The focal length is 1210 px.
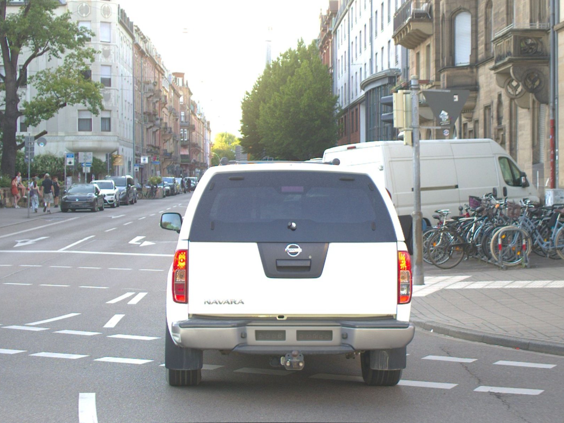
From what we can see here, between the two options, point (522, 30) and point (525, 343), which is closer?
point (525, 343)

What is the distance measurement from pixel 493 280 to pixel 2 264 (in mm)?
10237

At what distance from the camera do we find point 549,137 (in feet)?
118

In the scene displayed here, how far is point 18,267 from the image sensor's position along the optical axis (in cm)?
2310

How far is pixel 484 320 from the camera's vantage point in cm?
1410

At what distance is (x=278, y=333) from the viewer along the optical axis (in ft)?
27.2

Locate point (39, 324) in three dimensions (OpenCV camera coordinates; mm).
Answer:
(-2762, 1283, 13720)

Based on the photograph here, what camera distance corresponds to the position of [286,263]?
829 centimetres

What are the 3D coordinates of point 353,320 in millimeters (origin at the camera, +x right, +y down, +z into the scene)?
(495, 745, 8334)

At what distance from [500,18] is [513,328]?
1224 inches

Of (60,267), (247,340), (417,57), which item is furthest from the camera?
(417,57)

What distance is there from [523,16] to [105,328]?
28613 mm

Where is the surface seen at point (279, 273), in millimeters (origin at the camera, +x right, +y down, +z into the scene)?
(-19, 423, 8278)

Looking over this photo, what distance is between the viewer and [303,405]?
8.73 meters

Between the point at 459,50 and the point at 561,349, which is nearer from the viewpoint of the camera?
the point at 561,349

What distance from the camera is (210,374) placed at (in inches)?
352

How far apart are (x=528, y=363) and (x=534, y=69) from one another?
24.0 m

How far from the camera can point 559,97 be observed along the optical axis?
33879mm

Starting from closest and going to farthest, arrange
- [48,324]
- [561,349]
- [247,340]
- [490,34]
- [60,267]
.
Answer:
[247,340] < [561,349] < [48,324] < [60,267] < [490,34]

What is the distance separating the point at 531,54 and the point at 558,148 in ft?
9.05

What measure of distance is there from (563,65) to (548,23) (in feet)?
7.80

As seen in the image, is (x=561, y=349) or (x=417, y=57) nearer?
(x=561, y=349)

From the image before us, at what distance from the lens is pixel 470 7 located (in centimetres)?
4482
